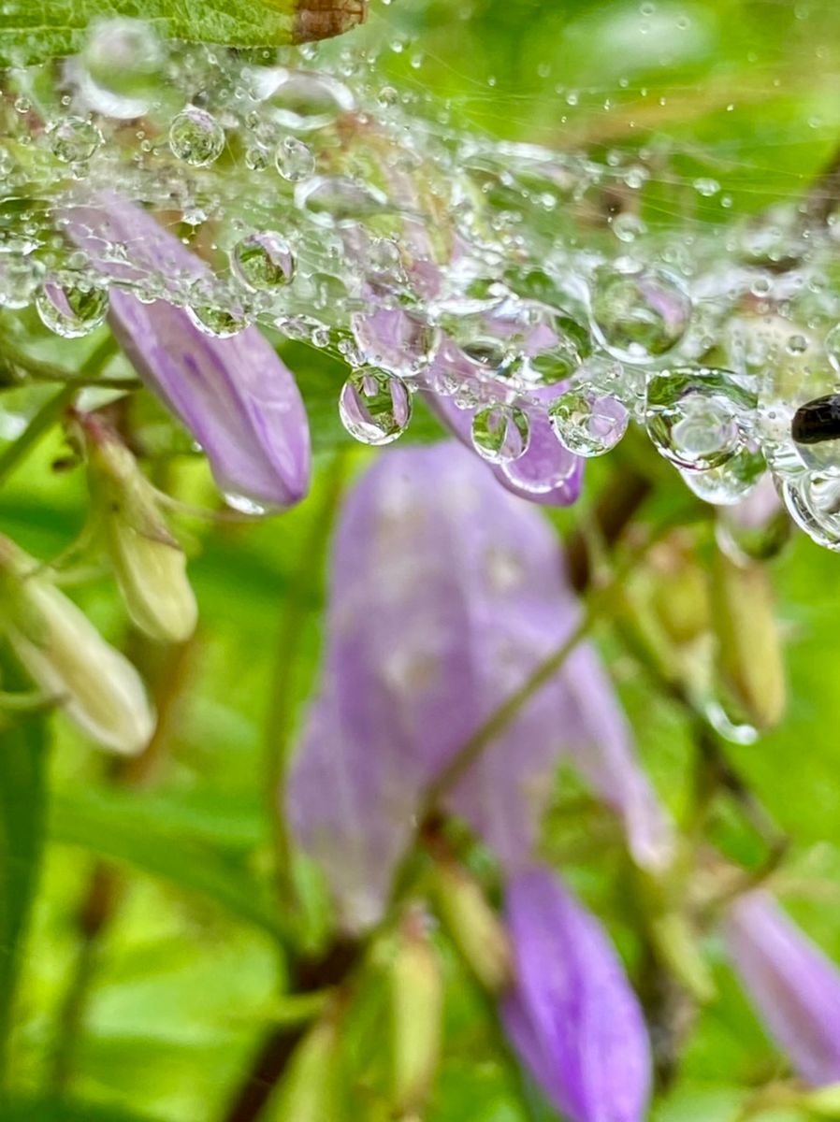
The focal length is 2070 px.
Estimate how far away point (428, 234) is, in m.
0.069
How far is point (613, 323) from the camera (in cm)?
6.8
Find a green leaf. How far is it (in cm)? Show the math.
Position in the image: (158, 852)
Edge pixels: (55, 798), (278, 919)
Apparent span = √((278 - 55)² + (919 - 798)²) = 254 px
True span ≈ 1.3 cm
Distance = focal length · true span / apparent span = 2070 · 1.3 / 254 = 10.6 cm
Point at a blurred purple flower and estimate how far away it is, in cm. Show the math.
Position in the image: (446, 677)
Edge pixels: (375, 919), (453, 444)
Apparent span = √((453 - 375)² + (919 - 444)²) = 481 px
True span ≈ 2.5 cm
Distance = focal length · true span / apparent span = 2070 · 2.5 / 481 = 10.8 cm
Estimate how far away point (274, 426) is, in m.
0.072
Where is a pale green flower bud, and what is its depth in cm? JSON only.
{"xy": [139, 539], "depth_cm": 7.8}
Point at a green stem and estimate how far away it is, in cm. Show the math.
Position in the image: (289, 673)
Edge pixels: (289, 909), (340, 451)
Apparent span = √((340 - 289)² + (909 - 451)²) = 461 px
True span ≈ 2.5 cm
Distance = focal length · true span / apparent span = 2070 · 2.5 / 461 = 11.2 cm
